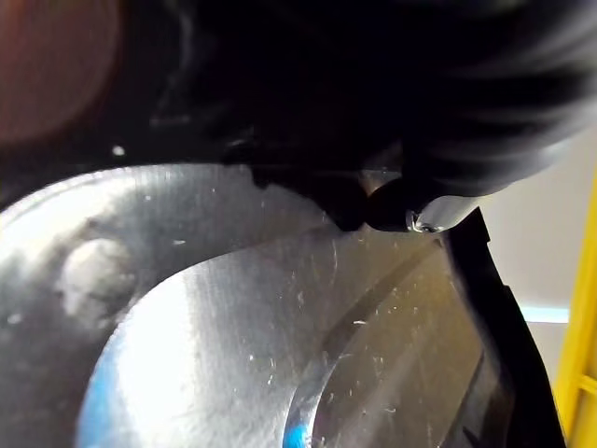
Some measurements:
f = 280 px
ok so pixel (34, 277) and pixel (339, 318), which one is further away from the camera in this shot
Pixel (339, 318)

How much distance separates the camera from pixel (385, 351)?
4.7 inches

What depth does the camera see pixel (368, 193) at?
4.3 inches

How far away from the viewer does pixel (55, 28) sit?
2.1 inches

If you measured straight from pixel (55, 28) to pixel (368, 193) with a ruler, what would you get?
3.8 inches

Distance from camera to pixel (88, 110): does it exceed 5 inches? Return a boolean.
False

